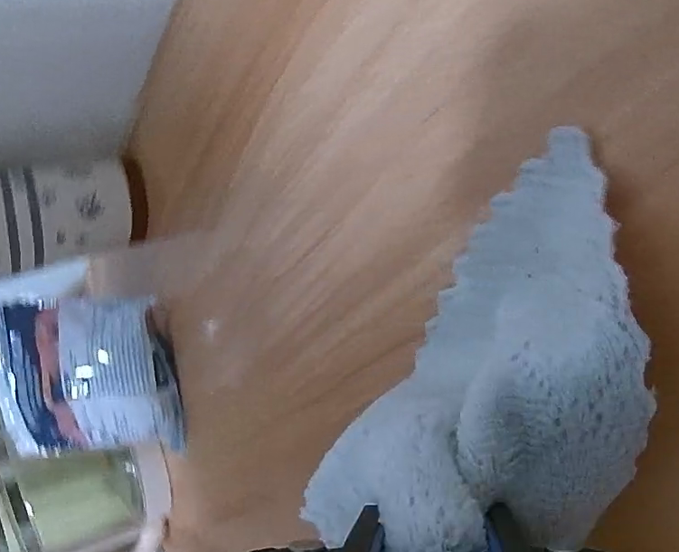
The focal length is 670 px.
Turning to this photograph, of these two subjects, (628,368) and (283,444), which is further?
(283,444)

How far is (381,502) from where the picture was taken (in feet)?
0.40

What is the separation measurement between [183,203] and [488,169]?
255mm

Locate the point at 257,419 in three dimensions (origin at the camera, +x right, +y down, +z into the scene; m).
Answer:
(-0.047, 0.079, 0.371)

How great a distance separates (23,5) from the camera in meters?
0.32

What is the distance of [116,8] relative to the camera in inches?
13.91

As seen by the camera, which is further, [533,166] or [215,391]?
[215,391]

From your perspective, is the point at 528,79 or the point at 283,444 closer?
the point at 528,79

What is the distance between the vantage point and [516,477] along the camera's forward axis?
0.12 metres

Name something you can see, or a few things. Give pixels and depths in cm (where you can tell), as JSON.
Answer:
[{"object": "light blue cloth", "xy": [537, 396], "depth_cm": 12.2}, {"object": "blurred blue-and-white packet", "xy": [85, 369], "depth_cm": 45.9}, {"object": "glass jug", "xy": [40, 505]}]

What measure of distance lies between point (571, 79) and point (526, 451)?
9.3 cm

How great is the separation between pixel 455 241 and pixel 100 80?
0.31 metres

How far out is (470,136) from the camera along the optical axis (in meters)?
0.19

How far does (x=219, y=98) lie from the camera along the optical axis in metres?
0.34

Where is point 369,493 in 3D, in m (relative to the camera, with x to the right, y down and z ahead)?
(0.005, 0.042, 0.127)

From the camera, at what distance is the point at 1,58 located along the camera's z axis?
0.34 m

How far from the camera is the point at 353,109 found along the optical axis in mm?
238

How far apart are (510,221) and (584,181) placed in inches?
0.79
